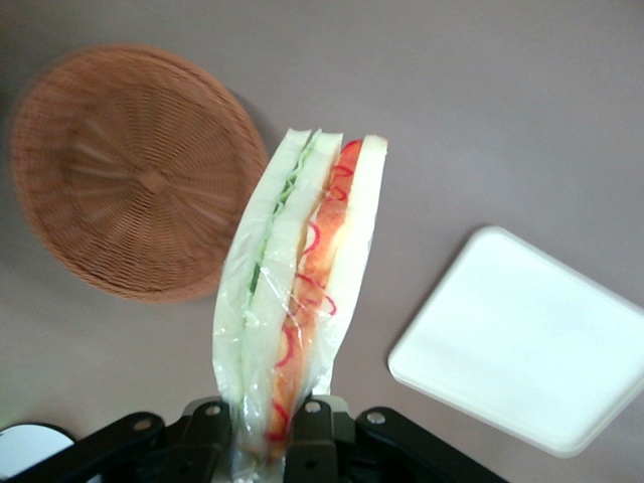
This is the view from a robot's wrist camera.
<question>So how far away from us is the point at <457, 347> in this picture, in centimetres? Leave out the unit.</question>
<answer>58</answer>
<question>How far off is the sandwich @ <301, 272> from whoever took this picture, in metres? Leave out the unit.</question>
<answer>0.13</answer>
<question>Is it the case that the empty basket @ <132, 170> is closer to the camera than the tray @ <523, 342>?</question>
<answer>yes</answer>
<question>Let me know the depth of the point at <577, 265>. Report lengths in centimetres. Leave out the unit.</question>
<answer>55</answer>
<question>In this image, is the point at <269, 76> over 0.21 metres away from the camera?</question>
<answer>yes</answer>
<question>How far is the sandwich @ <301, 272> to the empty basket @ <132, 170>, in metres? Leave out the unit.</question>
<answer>0.43</answer>
